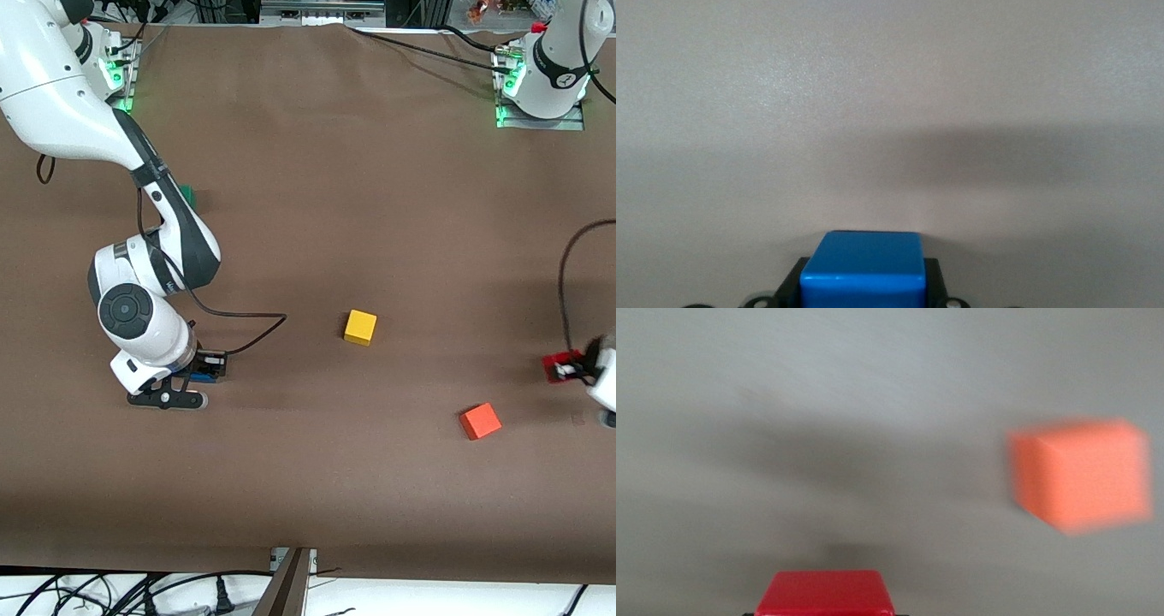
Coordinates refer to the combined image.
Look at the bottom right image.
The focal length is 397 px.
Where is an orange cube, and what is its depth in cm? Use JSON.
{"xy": [1080, 473], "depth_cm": 21.2}
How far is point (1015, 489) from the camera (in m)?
0.254
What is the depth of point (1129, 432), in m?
0.216
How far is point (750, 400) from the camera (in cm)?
24.0
